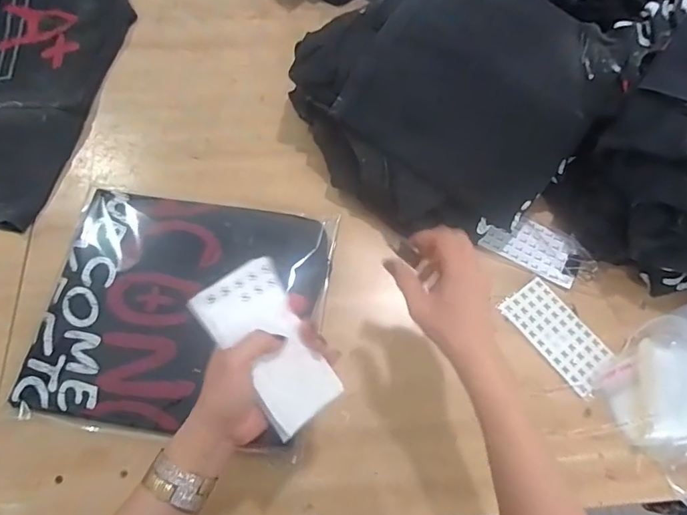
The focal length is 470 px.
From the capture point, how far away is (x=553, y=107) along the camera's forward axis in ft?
1.81

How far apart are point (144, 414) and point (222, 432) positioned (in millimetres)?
199

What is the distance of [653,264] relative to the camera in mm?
543

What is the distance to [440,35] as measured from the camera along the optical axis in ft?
1.83

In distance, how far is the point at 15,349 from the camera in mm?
548

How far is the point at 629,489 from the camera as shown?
19.70 inches

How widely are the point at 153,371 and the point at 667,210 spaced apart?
0.59 meters

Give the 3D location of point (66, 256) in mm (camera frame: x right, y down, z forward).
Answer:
(-341, -1, 582)

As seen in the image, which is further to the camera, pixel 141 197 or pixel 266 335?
pixel 141 197

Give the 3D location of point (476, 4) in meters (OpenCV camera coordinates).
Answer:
(0.167, -0.317, 0.583)

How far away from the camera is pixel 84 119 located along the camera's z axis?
67.0cm

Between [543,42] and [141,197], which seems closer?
[543,42]

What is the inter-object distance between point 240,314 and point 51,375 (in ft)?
0.89

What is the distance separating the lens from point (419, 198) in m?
0.57

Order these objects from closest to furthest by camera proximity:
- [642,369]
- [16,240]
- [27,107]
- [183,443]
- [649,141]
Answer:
[183,443] < [649,141] < [642,369] < [16,240] < [27,107]

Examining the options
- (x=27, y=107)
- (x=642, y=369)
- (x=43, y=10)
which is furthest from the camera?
(x=43, y=10)

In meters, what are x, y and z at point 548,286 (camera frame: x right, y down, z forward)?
(0.258, 0.036, 0.588)

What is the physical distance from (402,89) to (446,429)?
0.39 meters

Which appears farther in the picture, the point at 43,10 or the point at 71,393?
the point at 43,10

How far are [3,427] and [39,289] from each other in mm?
159

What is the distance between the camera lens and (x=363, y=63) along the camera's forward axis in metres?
0.56

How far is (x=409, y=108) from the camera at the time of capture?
1.830 feet

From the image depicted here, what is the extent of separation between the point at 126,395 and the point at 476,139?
492 millimetres
